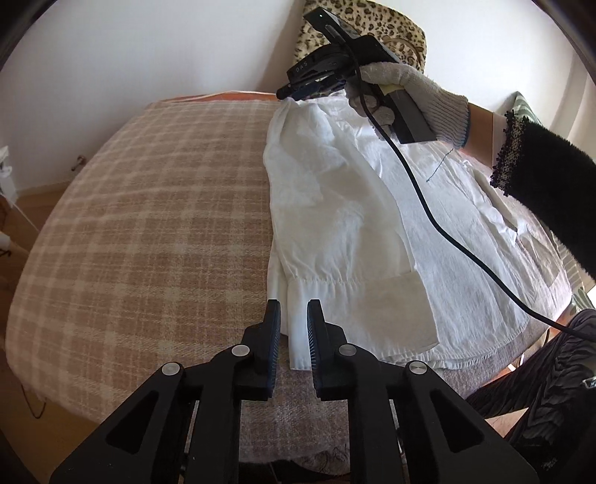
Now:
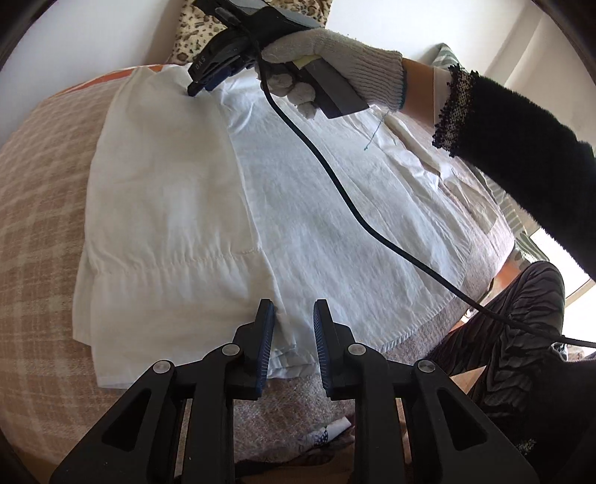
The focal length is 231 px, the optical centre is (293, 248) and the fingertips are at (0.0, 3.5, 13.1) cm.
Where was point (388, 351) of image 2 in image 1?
[478, 363]
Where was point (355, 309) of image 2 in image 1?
[463, 330]
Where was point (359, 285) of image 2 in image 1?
[465, 313]
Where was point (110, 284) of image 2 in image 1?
[305, 288]
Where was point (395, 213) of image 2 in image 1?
[488, 263]
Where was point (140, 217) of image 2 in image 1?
[324, 237]
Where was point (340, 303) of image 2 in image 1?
[455, 325]
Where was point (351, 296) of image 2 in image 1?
[461, 320]
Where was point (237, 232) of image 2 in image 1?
[399, 263]
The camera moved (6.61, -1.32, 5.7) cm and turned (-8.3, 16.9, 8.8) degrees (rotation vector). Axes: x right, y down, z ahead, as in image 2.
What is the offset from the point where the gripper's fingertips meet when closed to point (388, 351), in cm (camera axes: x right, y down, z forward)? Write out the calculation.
Match in image 1: (478, 363)
Lens distortion: too large to triangulate
Estimated depth ≈ 13.6 cm
Right of the camera ≈ 6.5 cm
Down from the camera ≈ 7.0 cm
Offset = (right, down, depth) − fingertips = (6.5, 7.0, 13.6) − (0.0, 3.5, 13.1) = (6.5, 3.5, 0.5) cm
If I closed now, would that point be between the fingertips? no
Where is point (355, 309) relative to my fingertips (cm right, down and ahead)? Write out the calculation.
Match in image 1: (463, 330)
Lens distortion: too large to triangulate
Estimated depth ≈ 14.4 cm
Right of the camera ≈ 4.1 cm
Down from the camera ≈ 4.0 cm
Offset = (right, down, depth) − fingertips = (4.1, 4.0, 14.4) − (0.0, 3.5, 13.1) = (4.1, 0.5, 1.3) cm
If I closed now, would that point be between the fingertips? maybe
